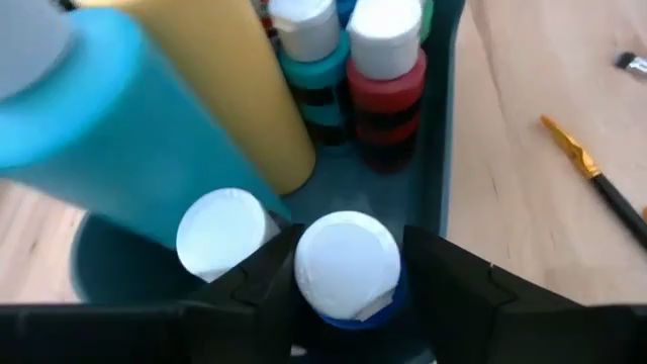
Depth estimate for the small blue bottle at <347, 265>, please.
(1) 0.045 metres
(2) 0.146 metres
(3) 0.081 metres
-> (3) 0.081 metres
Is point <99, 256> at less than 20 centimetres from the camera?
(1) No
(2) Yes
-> (2) Yes
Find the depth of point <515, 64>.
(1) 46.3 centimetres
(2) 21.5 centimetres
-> (2) 21.5 centimetres
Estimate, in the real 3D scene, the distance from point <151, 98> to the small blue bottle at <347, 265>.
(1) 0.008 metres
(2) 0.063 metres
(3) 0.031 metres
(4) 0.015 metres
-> (2) 0.063 metres
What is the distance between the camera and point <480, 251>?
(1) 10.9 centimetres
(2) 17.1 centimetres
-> (2) 17.1 centimetres
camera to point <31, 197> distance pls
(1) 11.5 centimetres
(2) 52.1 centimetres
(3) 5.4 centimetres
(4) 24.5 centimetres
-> (4) 24.5 centimetres
